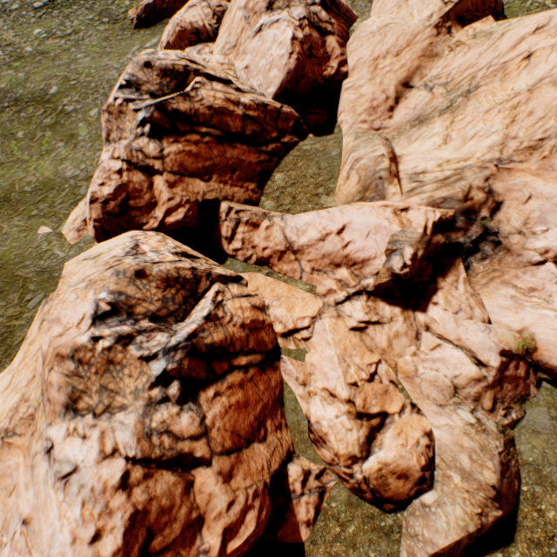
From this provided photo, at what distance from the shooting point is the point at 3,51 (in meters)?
34.8

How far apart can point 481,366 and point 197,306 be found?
13562 mm

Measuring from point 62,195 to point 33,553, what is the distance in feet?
76.8

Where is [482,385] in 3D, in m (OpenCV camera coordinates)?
(9.12, 4.80, 12.45)

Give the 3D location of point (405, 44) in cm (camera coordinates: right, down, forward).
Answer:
(970, -1790, 2133)

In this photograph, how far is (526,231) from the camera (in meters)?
14.0

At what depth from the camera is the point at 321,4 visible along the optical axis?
891 inches

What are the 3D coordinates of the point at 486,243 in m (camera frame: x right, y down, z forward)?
(10.82, -1.83, 14.45)

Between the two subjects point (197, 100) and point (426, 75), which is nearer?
point (197, 100)

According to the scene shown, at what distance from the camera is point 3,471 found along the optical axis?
12508 millimetres

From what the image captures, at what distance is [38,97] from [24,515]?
37.8 meters

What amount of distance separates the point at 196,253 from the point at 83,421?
33.5ft

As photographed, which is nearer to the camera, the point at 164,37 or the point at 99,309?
the point at 99,309

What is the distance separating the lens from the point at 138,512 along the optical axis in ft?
30.7

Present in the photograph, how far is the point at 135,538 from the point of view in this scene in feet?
29.5

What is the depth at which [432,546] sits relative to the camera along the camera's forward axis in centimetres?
1080

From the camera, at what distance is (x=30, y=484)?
11188 mm

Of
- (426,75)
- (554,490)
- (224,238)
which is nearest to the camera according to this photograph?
(554,490)

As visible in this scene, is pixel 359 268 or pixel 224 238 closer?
pixel 359 268

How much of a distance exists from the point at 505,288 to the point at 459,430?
7.25 m

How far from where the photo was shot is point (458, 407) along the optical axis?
41.3 ft

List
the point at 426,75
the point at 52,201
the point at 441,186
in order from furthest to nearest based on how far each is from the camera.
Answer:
the point at 52,201 → the point at 426,75 → the point at 441,186

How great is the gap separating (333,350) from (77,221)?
21620 mm
